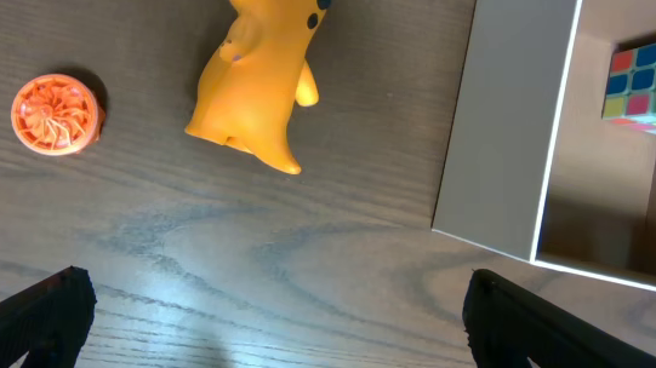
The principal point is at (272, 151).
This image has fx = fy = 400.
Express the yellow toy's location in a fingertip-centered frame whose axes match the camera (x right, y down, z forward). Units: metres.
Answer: (-0.010, -0.074, 0.126)
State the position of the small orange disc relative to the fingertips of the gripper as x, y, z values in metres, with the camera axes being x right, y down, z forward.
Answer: (-0.135, -0.056, 0.151)
